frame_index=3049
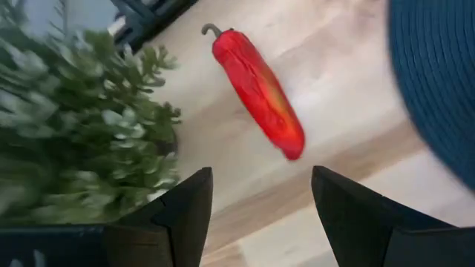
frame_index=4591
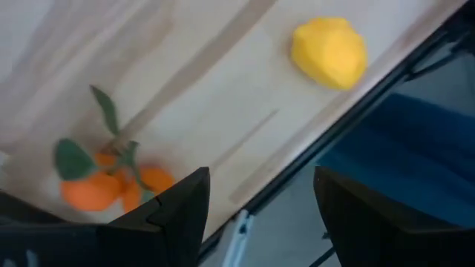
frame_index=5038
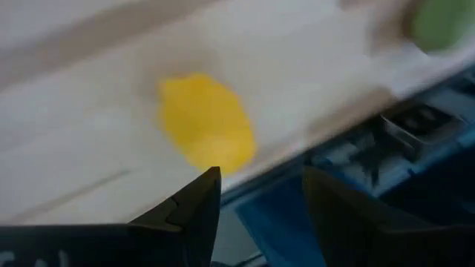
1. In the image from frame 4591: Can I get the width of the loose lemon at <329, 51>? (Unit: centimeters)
6.0
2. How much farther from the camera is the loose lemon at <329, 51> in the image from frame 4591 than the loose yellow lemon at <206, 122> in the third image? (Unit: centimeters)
5.6
